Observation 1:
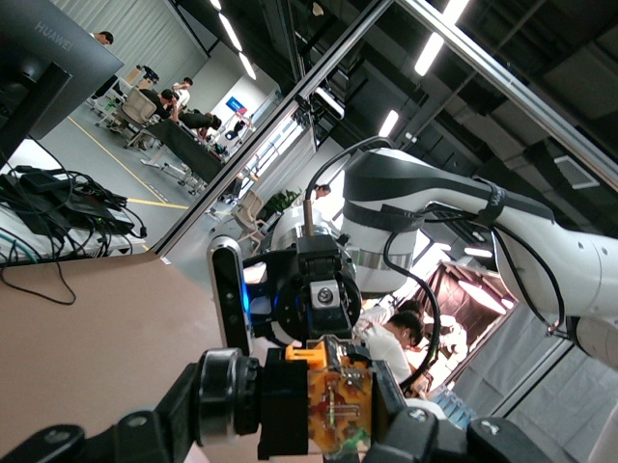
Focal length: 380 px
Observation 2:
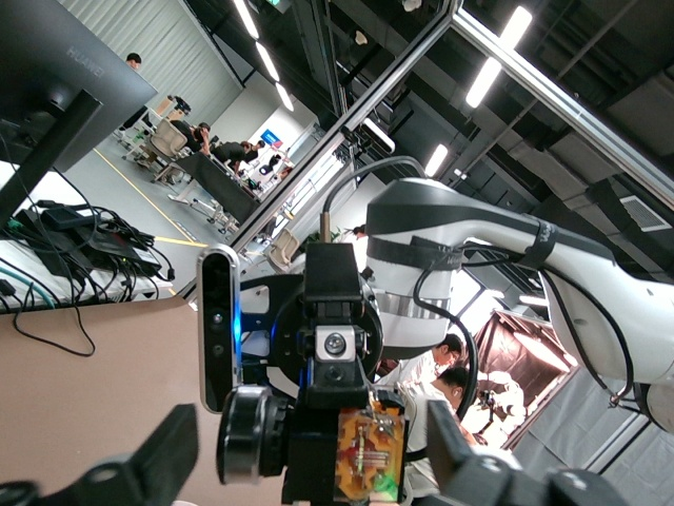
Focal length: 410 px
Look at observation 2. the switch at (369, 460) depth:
16.4 centimeters
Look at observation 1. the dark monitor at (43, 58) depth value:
77.8 centimeters
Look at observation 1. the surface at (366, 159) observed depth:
43.3 centimeters
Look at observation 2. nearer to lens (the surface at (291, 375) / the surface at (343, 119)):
the surface at (291, 375)
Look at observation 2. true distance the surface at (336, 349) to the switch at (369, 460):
4.6 centimeters
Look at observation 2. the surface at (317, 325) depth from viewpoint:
19.2 centimeters
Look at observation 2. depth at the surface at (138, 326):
90.3 centimeters
